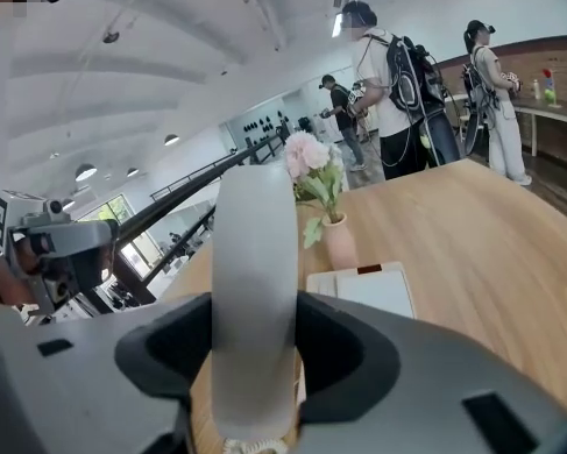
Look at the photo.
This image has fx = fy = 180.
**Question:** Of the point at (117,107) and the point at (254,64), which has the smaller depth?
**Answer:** point at (117,107)

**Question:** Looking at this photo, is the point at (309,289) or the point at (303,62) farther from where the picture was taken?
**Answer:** point at (303,62)

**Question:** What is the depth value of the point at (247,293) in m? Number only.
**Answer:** 0.089

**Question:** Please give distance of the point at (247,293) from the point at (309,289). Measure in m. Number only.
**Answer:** 0.210

